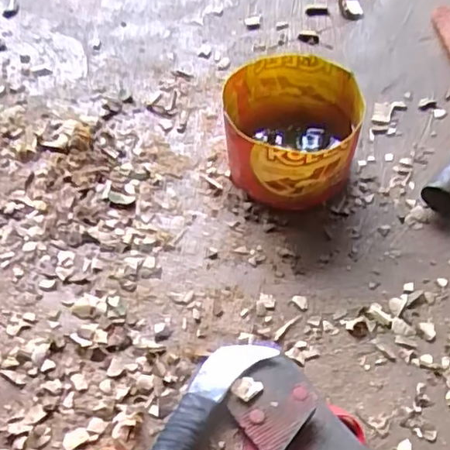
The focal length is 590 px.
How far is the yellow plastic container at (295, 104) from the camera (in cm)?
68.5
